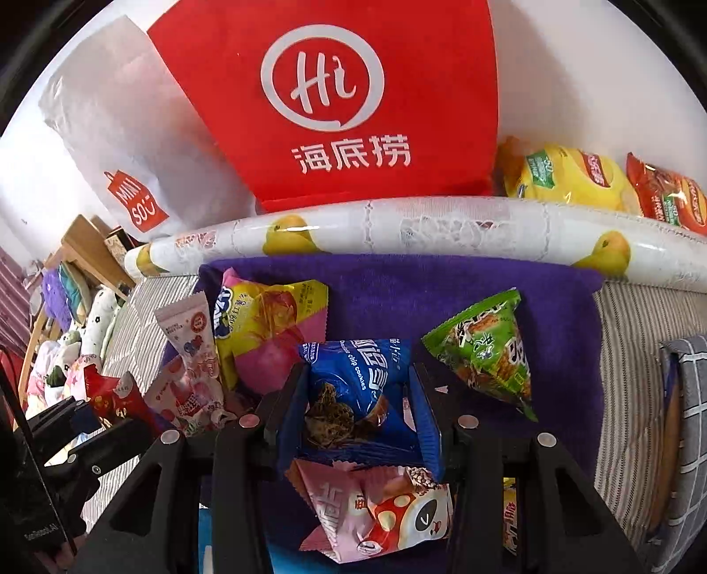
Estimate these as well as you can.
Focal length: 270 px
Camera distance of pixel x=233, y=281? Reply in plain English.
Answer:
Its depth is about 0.180 m.
Let me know the depth of pixel x=383, y=225. Reply in plain English.
Answer:
Depth: 0.178 m.
In this picture, how far from the camera is pixel x=158, y=194? Reply in plain English.
Answer:
It's about 0.211 m away.
Is pixel x=270, y=158 nearer the camera than pixel x=307, y=373, or is it the reverse? Reply in plain English.
Answer:
pixel x=307, y=373
Is pixel x=442, y=158 in front of pixel x=276, y=170, as seen from the camera?
Answer:
yes
Measure pixel x=233, y=281 to pixel x=383, y=225, straight line. Reply in plain English.
Answer:
Around 0.113 m, point to point.
How far is pixel x=276, y=170 away from pixel x=307, y=373? Reply in plain English.
Answer:
~0.184 m
